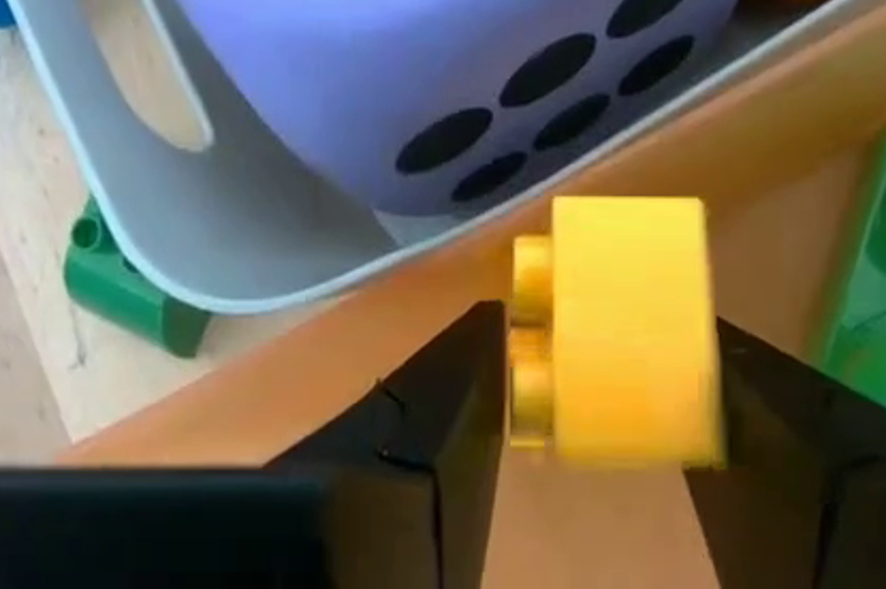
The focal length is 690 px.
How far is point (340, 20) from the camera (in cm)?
8.6
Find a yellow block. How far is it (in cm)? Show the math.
Location: (611, 353)
Edges: (615, 199), (615, 466)
Span in pixels = 466 - 199 = 267 px
Physical span ≈ 3.0 cm
Depth = focal length * physical span / span in pixels = 690 * 3.0 / 267 = 7.8 cm
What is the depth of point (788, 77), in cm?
10.0
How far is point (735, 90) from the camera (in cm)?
9.8
